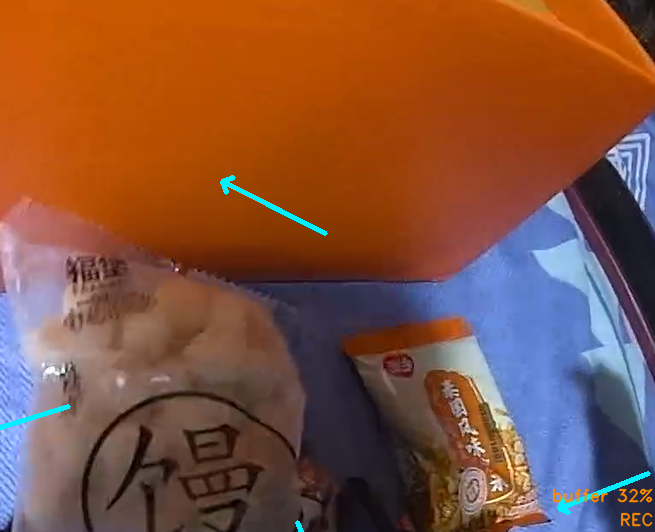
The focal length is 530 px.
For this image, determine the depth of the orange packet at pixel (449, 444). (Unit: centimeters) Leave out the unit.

15.3

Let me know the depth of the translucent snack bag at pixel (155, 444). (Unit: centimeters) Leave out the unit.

8.3

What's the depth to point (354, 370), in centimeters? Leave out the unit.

16.8

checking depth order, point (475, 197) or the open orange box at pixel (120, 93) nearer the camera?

open orange box at pixel (120, 93)

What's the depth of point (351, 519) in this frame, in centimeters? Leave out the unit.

9.9

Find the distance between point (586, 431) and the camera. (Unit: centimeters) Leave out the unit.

19.9

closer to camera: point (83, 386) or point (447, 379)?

point (83, 386)

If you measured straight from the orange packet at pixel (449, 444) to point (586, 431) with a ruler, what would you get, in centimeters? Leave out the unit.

8.9

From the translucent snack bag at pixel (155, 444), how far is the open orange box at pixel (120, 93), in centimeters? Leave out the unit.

6.0

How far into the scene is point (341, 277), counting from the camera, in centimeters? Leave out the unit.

17.8

